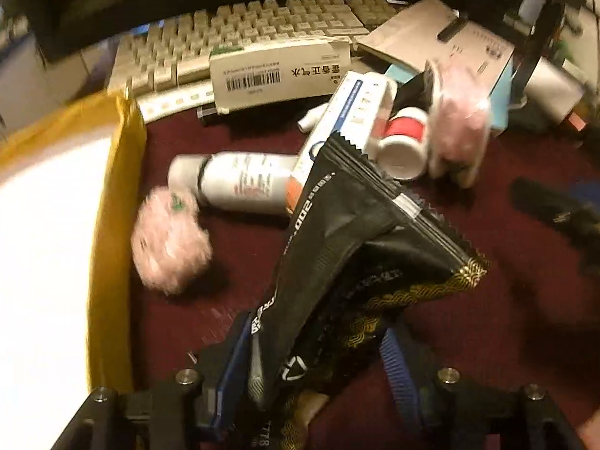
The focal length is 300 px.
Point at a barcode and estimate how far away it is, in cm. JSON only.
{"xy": [251, 81], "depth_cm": 18.4}
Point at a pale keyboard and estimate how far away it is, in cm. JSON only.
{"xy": [245, 32], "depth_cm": 25.4}
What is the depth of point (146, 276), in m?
0.14
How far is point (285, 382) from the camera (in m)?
0.10
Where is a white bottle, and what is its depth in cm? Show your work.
Pixel: (240, 181)
Opposite edges: (229, 211), (233, 151)
Span in the image = √((233 - 229)² + (211 - 151)²) = 60 px
Real span ≈ 3.4 cm
Depth = focal length · real span / span in the image = 300 · 3.4 / 60 = 17.0 cm
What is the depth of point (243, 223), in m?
0.18
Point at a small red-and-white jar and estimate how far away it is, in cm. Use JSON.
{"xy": [404, 144], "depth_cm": 17.9}
